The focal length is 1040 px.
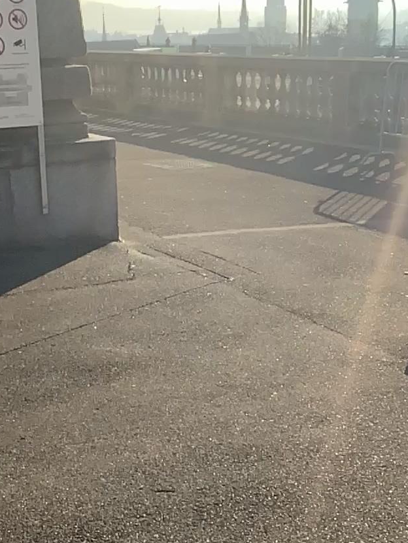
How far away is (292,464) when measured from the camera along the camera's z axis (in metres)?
3.72

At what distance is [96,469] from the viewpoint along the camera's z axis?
364 cm

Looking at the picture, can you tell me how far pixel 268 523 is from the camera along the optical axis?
10.6 feet

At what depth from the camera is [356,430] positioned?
4.08m
